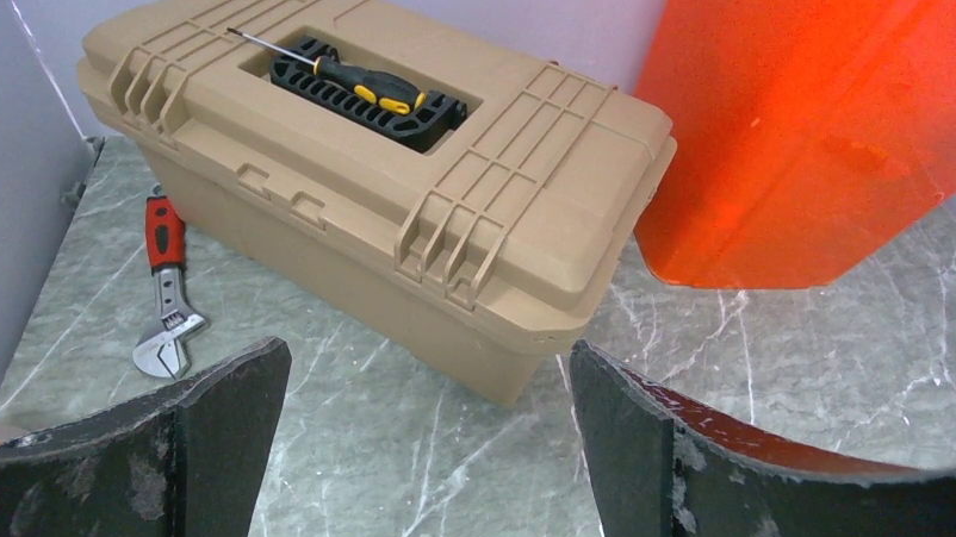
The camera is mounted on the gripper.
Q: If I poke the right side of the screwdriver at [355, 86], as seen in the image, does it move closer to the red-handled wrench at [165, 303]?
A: yes
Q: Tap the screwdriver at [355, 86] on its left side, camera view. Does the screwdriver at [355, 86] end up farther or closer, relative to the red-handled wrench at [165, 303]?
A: farther
